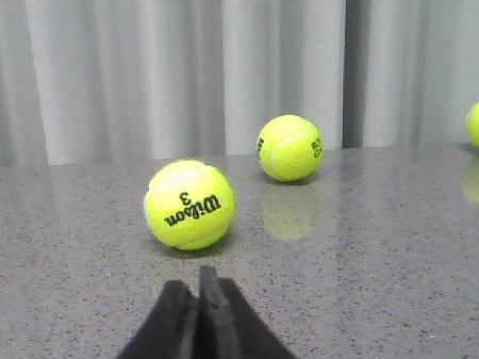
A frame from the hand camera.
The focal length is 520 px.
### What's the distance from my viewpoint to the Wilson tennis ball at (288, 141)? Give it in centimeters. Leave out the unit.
51.0

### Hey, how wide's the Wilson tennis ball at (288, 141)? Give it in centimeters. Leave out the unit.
6.4

